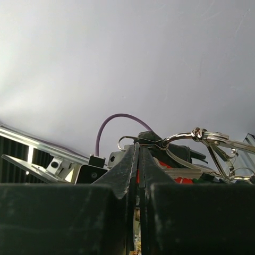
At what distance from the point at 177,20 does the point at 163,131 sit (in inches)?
12.78

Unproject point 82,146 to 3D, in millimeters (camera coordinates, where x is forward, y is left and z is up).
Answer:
(764, 161, -70)

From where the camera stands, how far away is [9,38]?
660 mm

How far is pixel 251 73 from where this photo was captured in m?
0.547

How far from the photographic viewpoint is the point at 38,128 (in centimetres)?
77.2

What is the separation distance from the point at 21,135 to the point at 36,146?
66 millimetres

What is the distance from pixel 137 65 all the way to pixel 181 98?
163 mm

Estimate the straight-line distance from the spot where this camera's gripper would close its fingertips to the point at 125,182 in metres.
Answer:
0.066

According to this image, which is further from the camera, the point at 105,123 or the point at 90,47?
the point at 105,123

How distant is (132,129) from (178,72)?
0.237 meters

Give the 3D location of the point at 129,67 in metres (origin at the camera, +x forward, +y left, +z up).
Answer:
(0.616, -0.006, 0.178)

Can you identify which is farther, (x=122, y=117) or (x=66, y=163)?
(x=66, y=163)

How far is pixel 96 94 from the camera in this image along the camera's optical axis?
0.673 meters

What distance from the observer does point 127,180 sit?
0.085m

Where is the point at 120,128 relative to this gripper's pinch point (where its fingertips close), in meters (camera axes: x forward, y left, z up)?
(0.555, 0.031, 0.015)

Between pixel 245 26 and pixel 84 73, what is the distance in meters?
0.465

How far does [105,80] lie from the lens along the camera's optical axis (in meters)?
0.648

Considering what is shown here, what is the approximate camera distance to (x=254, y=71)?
54.3cm

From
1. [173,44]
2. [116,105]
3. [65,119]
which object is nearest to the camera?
[173,44]

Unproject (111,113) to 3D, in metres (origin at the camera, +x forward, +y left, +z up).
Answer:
(0.688, 0.052, 0.048)

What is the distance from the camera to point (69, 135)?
0.757 m

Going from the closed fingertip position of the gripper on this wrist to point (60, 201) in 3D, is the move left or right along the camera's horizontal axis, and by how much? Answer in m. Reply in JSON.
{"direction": "left", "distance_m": 0.018}

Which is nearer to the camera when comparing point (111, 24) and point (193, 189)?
point (193, 189)

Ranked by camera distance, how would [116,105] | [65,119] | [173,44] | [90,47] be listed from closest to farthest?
[173,44] < [90,47] < [116,105] < [65,119]

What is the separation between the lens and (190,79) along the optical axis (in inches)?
23.34

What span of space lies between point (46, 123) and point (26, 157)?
10.358 ft

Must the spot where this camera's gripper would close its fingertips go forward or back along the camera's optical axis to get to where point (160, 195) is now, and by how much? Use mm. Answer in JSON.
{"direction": "back", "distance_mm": 110}
